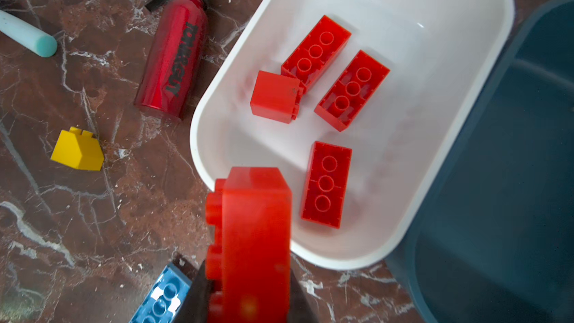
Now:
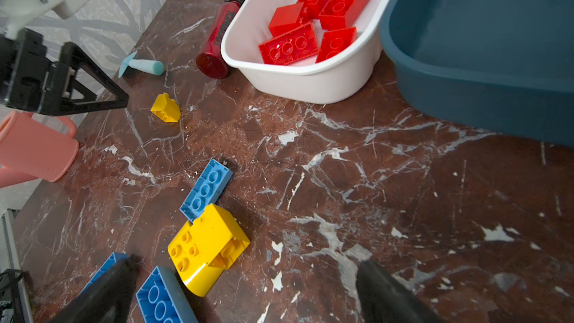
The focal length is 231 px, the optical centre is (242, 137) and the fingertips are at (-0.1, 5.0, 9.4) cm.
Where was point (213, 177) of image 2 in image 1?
[170, 291]
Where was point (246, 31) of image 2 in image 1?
[224, 92]
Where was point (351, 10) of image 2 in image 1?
[356, 119]
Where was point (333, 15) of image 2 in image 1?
[333, 115]
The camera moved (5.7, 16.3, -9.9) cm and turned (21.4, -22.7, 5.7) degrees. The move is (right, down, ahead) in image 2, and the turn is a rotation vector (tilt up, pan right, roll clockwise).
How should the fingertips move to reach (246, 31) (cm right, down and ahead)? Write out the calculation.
In image 1: (224, 92)
Lens distortion: small
Corrected for the turn = (224, 92) rotated by (-21.4, 22.7, -5.7) degrees = (319, 178)
Shift in y = 178 - 31 = 147 px
Pixels from centre = 178 - 137 = 41 px
Depth = (focal length × move down - pixels from centre × move ahead) / shift = (231 × 16.3 - 41 × (-9.9)) / 147 = (3765.3 - (-405.9)) / 147 = 4171.2 / 147 = 28.4 cm
Right of the camera ≈ 0.5 cm
Down from the camera ≈ -12.3 cm
From the fingertips = (right, down, depth) - fingertips = (0.5, -12.3, 28.4) - (-0.1, 5.0, 9.4) = (0.6, -17.3, 19.0) cm
Between the fingers? no
